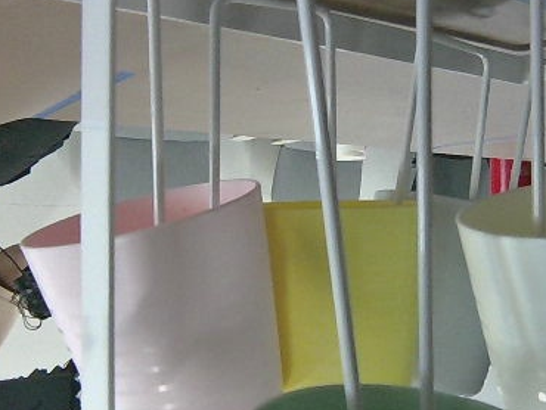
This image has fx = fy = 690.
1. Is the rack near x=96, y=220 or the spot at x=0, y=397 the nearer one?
The rack near x=96, y=220
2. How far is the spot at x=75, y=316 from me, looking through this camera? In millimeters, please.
Around 200 millimeters
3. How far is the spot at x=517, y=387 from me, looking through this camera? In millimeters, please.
Around 172 millimeters
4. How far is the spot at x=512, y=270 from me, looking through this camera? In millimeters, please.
Around 159 millimeters
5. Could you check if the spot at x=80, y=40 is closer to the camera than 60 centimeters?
Yes
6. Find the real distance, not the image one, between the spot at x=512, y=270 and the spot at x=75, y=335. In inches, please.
Around 4.9 inches
